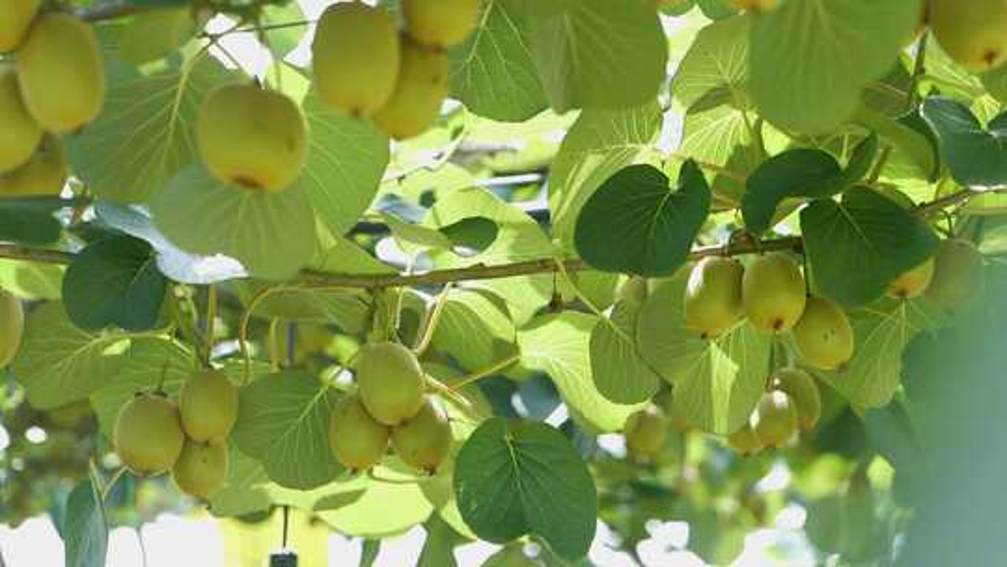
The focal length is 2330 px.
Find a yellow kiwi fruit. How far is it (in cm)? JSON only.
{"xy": [60, 73], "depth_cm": 123.9}
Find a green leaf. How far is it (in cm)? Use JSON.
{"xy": [237, 222], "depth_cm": 138.5}
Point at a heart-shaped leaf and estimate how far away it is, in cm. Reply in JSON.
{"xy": [642, 221], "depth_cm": 159.5}
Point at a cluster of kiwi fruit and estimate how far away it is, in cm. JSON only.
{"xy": [388, 413], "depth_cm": 161.9}
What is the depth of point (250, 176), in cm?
123.6
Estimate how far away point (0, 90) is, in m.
1.29
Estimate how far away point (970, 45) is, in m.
1.34
